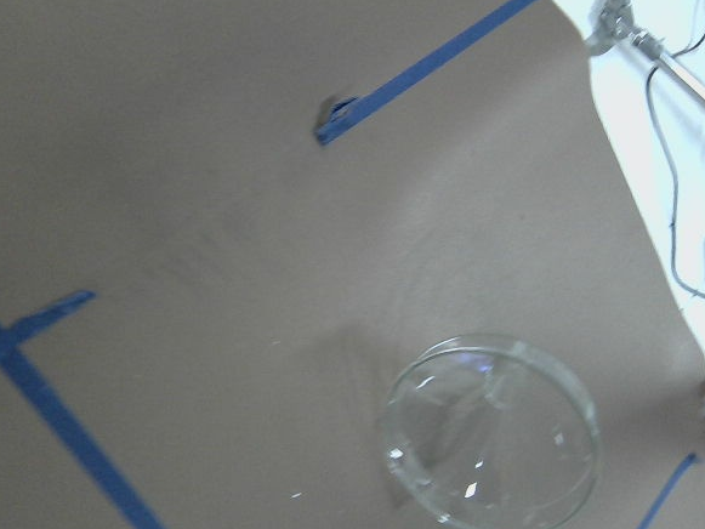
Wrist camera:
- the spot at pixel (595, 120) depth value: 419 millimetres.
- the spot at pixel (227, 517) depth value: 274 millimetres.
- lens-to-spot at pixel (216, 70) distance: 279 millimetres.
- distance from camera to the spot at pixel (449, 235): 350 millimetres.
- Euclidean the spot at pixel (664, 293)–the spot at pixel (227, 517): 377 millimetres.
